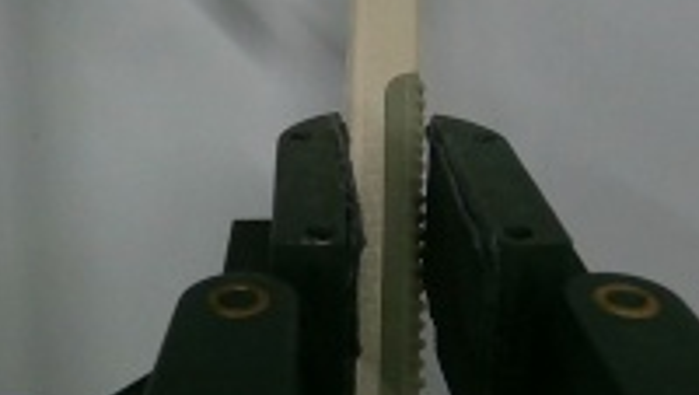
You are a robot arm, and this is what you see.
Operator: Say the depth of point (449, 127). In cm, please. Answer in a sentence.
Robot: The depth is 9.4 centimeters.
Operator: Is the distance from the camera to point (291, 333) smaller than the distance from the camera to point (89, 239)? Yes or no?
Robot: Yes.
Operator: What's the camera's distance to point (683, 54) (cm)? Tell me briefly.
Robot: 14.2 centimeters.
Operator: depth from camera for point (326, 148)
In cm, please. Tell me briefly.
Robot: About 9.2 centimeters.
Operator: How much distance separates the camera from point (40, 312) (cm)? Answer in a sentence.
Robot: Point (40, 312) sits about 12.6 centimeters away.
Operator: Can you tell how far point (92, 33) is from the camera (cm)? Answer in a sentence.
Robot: Its depth is about 14.0 centimeters.
